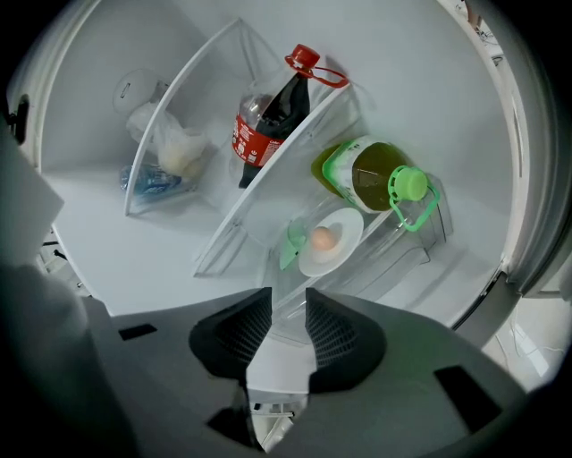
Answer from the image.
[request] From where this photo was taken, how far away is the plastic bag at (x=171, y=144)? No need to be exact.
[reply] Around 9 in.
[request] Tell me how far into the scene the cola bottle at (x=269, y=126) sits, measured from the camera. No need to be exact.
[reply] Around 6 in.
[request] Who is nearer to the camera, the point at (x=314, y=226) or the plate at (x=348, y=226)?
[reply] The plate at (x=348, y=226).
